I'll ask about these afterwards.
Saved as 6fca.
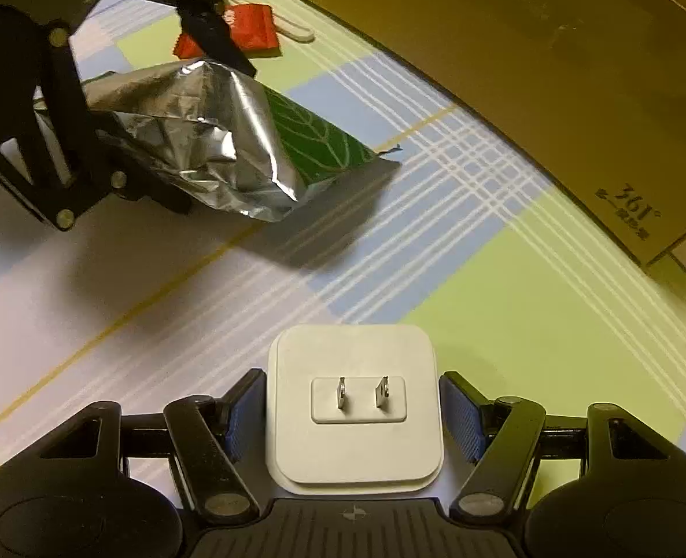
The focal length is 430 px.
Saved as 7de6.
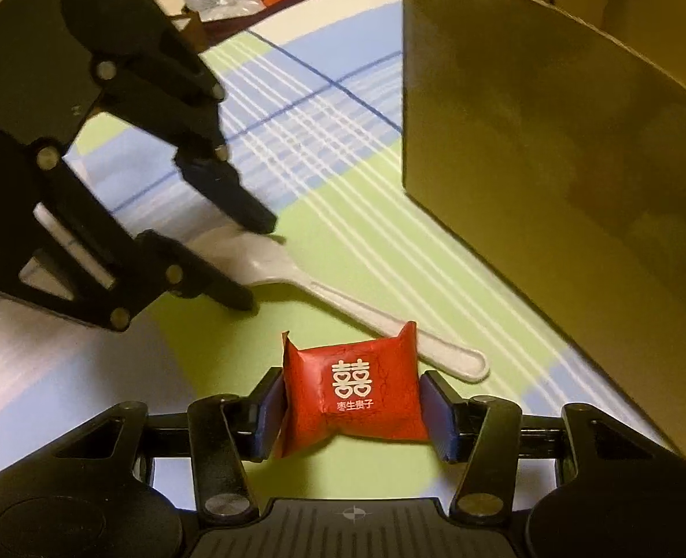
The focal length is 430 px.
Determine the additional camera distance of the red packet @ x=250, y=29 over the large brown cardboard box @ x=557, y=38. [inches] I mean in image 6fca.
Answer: approximately 3 inches
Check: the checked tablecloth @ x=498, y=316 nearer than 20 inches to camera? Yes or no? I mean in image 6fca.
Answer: yes
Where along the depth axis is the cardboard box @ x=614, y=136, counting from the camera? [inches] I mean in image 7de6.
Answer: approximately 4 inches
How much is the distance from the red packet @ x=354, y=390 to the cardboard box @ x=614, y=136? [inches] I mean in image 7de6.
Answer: approximately 4 inches
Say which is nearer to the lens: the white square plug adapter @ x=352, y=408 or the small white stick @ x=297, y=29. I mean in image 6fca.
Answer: the white square plug adapter
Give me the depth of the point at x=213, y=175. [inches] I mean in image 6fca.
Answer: approximately 6 inches
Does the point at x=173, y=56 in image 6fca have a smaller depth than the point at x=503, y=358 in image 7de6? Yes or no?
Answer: no
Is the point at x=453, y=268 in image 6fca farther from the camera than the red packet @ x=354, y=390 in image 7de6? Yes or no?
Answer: yes
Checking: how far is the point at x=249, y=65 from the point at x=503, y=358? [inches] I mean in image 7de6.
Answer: approximately 10 inches
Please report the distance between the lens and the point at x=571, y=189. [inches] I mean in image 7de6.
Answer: approximately 5 inches
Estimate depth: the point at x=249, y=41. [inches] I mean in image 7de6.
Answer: approximately 12 inches
